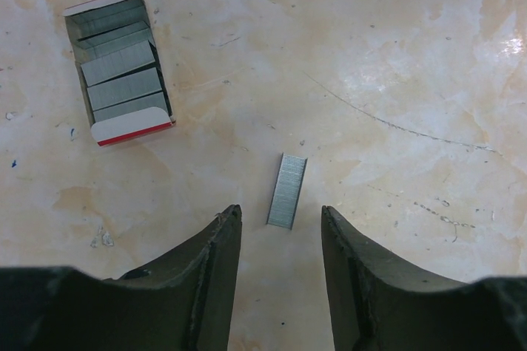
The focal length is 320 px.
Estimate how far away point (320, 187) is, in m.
0.16
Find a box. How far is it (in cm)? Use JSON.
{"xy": [108, 25], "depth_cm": 15.9}
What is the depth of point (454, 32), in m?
0.17
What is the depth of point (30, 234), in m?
0.16
